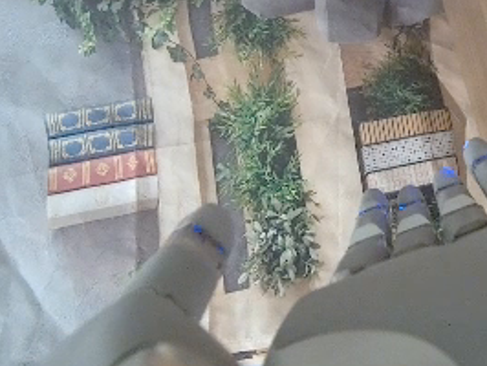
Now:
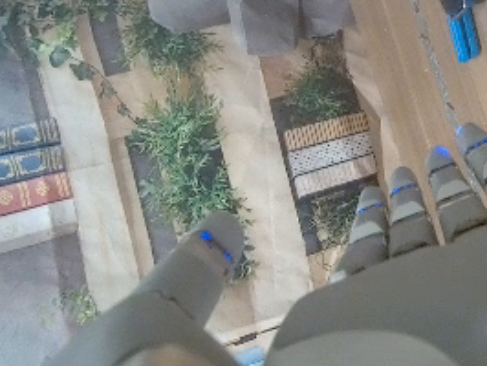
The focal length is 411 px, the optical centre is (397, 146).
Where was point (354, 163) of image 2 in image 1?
[433, 165]
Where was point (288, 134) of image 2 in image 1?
[363, 127]
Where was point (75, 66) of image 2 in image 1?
[172, 49]
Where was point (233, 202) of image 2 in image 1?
[302, 194]
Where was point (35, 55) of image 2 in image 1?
[140, 38]
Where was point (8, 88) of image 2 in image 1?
[116, 68]
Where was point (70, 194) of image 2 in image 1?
[155, 171]
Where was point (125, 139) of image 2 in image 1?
[208, 122]
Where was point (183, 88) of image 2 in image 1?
[265, 74]
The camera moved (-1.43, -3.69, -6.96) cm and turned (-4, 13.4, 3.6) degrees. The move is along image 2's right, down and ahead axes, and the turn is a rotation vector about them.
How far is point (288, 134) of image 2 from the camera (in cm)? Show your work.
Match in image 1: (363, 127)
Lens distortion: small
Without the rotation = (363, 127) rotated by (4, -13.4, -3.6) degrees = (260, 102)
Parallax in y = 102 - 134 = -32 px
Pixels from centre = 102 - 146 = -44 px
Depth = (focal length * move down - pixels from centre * move ahead) / parallax = (411 * (-3.69) - (-44) * (-6.96)) / (-32) = (-1516.59 - 306.24) / (-32) = -1822.83 / (-32) = 57.0 cm
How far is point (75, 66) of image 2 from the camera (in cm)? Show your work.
Match in image 1: (172, 49)
Lens distortion: small, but non-square pixels can throw off triangulation
Estimated depth ≈ 51.2 cm
